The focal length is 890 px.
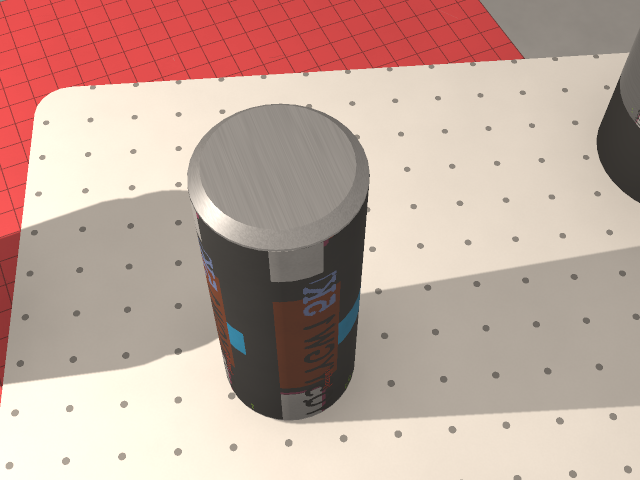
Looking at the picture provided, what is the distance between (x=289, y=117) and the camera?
0.264 metres

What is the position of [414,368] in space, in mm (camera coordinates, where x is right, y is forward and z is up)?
(39, 366, -53)

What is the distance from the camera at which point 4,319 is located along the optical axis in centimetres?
37.9

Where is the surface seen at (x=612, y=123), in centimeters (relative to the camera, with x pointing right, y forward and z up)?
(13.4, 40.6, 5.3)

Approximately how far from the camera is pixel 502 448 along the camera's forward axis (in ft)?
1.139

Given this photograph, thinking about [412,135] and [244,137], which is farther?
[412,135]

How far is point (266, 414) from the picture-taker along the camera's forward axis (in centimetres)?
34.7

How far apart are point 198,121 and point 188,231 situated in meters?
0.065

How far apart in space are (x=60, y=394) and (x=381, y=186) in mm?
170

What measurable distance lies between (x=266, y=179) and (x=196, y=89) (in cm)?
21.2

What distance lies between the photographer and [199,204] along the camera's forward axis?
25.0cm

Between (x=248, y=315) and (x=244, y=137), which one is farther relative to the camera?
(x=248, y=315)

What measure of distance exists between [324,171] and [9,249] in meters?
0.204

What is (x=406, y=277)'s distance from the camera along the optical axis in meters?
0.389

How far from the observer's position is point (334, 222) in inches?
9.68

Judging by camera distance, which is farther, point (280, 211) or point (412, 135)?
point (412, 135)

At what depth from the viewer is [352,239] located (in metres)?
0.259
